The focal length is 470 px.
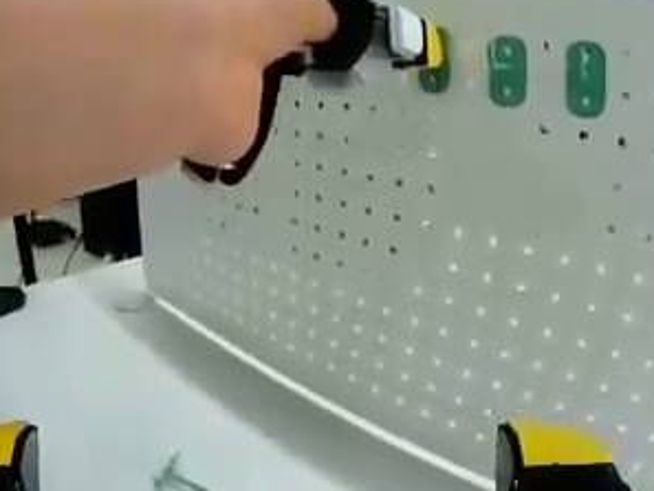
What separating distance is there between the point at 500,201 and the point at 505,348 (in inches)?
4.08

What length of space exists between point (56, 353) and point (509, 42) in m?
0.549

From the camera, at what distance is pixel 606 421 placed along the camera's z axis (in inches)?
10.41

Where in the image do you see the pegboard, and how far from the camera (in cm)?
[591,287], 26.0 cm

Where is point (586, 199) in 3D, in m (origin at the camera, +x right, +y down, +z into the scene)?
(0.158, -0.025, 0.250)

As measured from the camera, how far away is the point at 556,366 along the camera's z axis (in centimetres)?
28.5

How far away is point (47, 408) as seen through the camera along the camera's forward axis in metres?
0.382

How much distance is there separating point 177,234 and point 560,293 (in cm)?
43.3

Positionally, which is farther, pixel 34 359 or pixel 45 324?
pixel 45 324

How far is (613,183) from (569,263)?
0.057 metres

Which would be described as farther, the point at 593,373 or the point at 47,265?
the point at 47,265

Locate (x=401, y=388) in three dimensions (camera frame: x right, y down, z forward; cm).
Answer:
(6.5, 12.1, 37.8)

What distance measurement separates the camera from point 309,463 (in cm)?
36.7

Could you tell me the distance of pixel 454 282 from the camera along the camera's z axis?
324mm

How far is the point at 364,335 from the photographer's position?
1.281ft

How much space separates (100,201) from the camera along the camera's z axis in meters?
2.568

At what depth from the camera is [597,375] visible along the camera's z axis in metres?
0.265

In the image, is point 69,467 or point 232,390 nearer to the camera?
point 69,467
